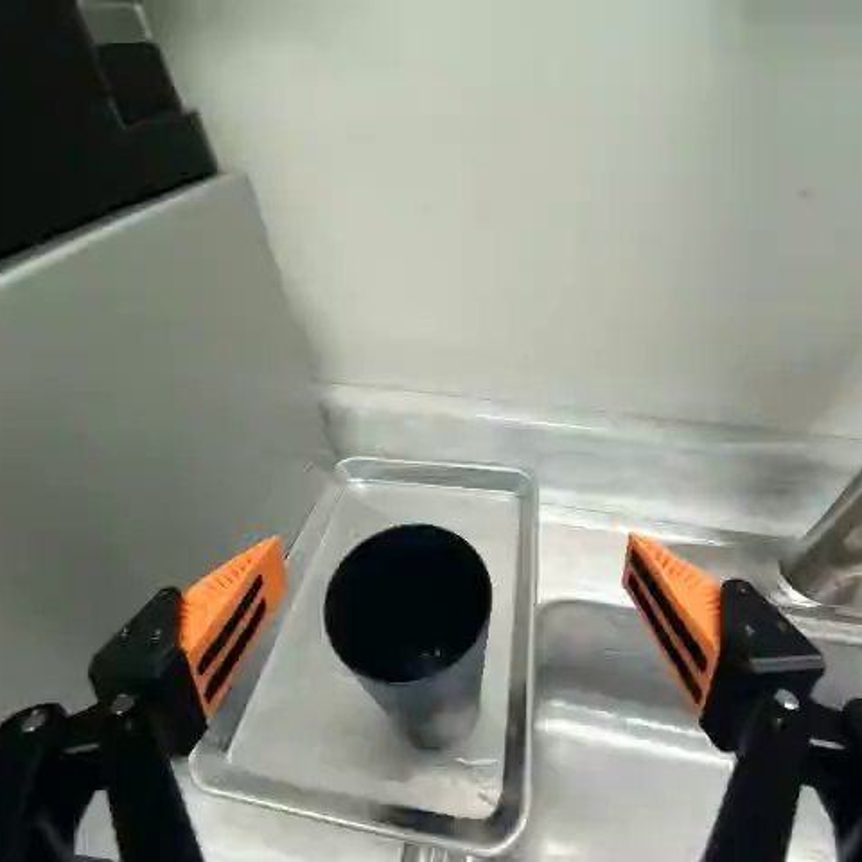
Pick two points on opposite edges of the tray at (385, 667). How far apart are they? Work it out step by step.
Actual size: about 32.1 cm
Edges: (348, 827), (434, 463)
Apparent size = sqrt((434 - 348)^2 + (827 - 463)^2) = 374 px
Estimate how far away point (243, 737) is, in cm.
32.3
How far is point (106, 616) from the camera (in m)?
0.23
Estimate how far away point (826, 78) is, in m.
0.25
